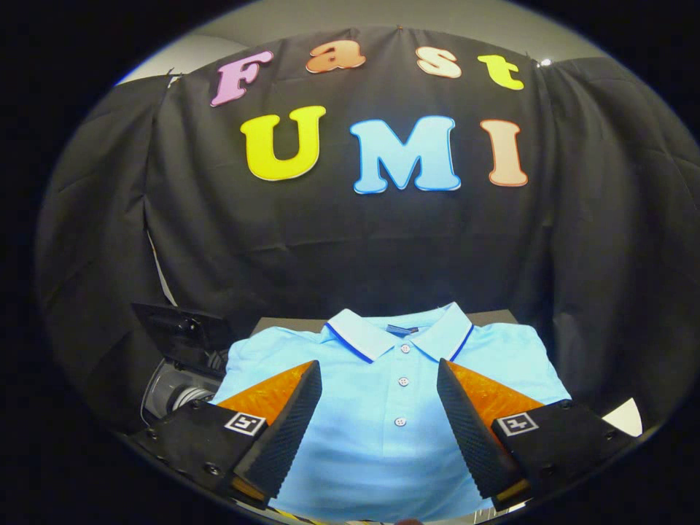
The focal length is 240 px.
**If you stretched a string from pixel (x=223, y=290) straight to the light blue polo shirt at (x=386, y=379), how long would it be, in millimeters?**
~913 mm.

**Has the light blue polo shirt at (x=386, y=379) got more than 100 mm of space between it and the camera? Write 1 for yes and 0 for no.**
1

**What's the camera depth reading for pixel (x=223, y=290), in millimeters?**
~903 mm.

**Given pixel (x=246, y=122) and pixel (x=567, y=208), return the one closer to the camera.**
Pixel (x=567, y=208).

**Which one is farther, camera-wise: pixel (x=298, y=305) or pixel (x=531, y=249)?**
Pixel (x=298, y=305).

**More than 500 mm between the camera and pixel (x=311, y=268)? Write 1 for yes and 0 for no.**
1

